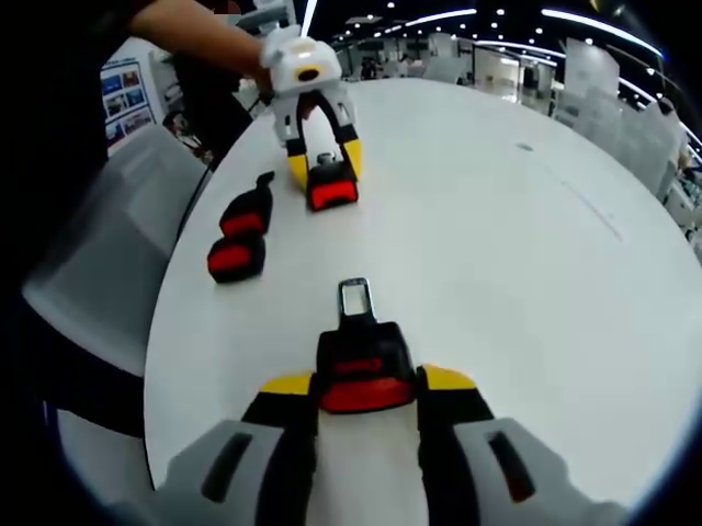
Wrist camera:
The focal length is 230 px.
### Determine whether the surface at [278, 96] is located at a distance greater than 500 mm from the camera. Yes or no?
No

### What distance separates the surface at [521, 218] from the surface at [166, 307]?
386 mm

### Does the gap between the lens and the surface at [521, 218] exceed 330 mm? Yes or no?
No

